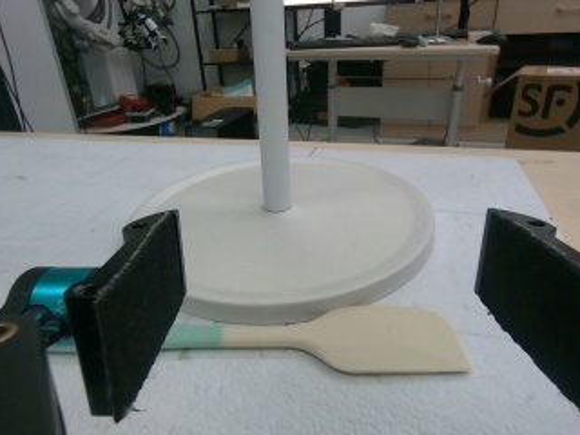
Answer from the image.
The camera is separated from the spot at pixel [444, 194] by 31 centimetres.
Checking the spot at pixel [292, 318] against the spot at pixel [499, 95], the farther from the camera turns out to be the spot at pixel [499, 95].
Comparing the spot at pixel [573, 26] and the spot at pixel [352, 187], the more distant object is the spot at pixel [573, 26].
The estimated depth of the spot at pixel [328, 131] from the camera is 202 centimetres.
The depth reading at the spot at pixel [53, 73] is 219 centimetres.
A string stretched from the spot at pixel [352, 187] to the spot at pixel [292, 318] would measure 14 centimetres.
